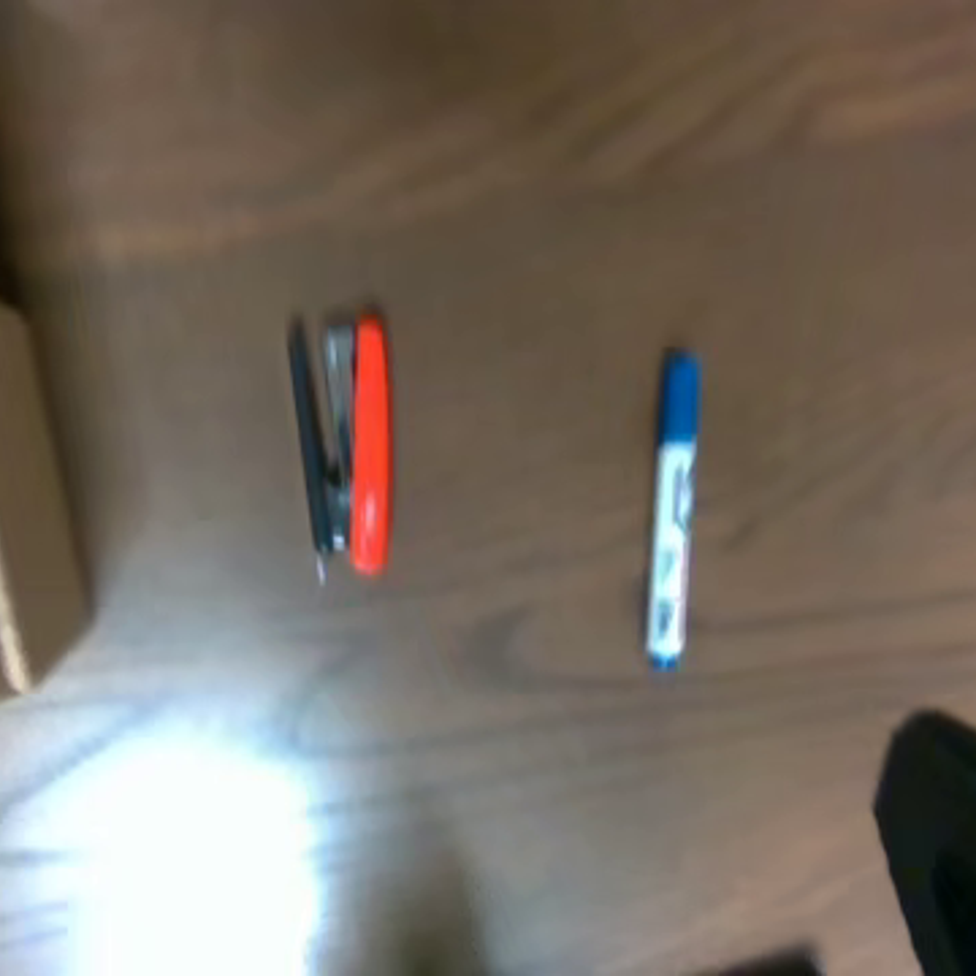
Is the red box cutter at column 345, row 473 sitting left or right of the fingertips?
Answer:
That's left.
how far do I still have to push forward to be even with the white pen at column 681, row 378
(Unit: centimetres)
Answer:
Something like 30.4 cm.
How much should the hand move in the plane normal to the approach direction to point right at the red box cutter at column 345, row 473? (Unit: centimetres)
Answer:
Move 2.8 cm left and 7.9 cm down.
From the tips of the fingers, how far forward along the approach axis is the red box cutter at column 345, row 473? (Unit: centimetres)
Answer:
Approximately 26.8 cm.
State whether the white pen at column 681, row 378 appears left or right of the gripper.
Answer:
Right.
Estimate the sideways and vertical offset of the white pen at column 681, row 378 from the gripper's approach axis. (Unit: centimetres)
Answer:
You'd move 12.0 cm right and 4.8 cm down.
